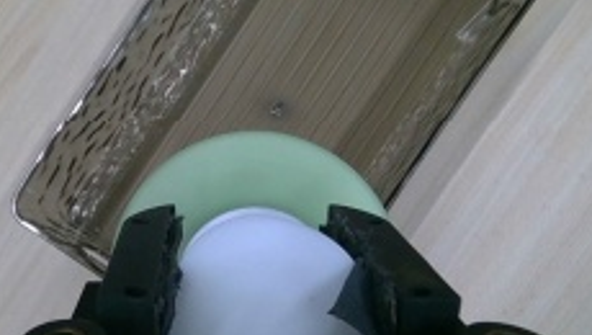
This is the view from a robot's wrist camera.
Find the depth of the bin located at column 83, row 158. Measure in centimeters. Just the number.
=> 30.7
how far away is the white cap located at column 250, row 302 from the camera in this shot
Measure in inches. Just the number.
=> 3.6
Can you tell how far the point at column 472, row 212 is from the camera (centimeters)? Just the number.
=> 35.1
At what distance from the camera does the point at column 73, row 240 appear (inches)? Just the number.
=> 11.3
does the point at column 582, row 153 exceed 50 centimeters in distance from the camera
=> no
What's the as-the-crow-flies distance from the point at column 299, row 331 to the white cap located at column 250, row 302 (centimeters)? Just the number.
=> 0.9
